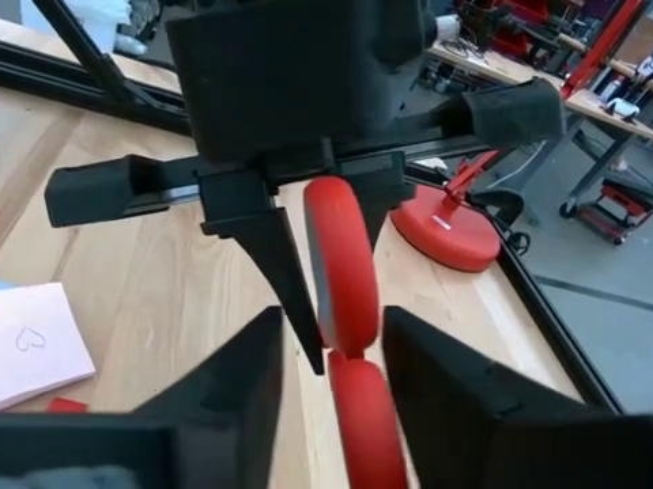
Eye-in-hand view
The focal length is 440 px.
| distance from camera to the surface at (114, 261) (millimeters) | 345 |
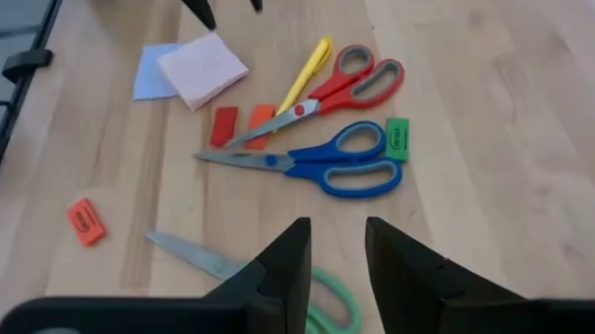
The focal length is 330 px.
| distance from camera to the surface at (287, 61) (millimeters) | 370 |
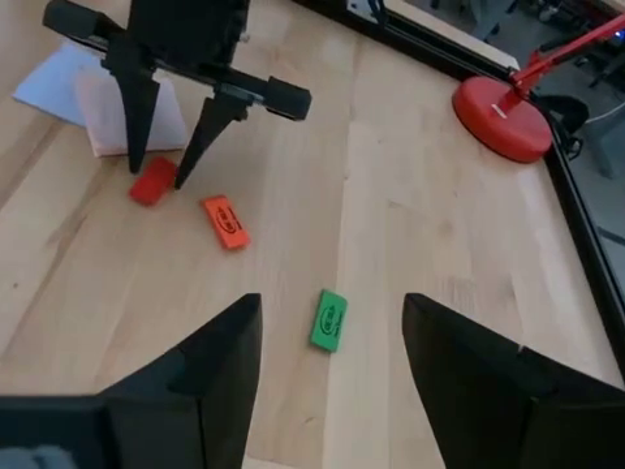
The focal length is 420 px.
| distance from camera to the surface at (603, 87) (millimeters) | 3619 |
